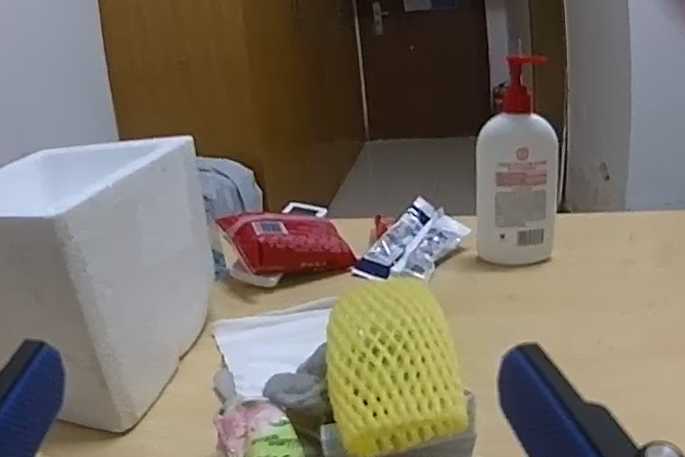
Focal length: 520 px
Input: How wide is the red pack located at x=271, y=244, for grasping purposes in inches?
Output: 2 in
Input: Let me know the depth of the red pack located at x=271, y=244. (Unit: inches)
Output: 19 in
Input: What distance separates the white foam box located at x=82, y=251 from the camera in inches?
Output: 11 in
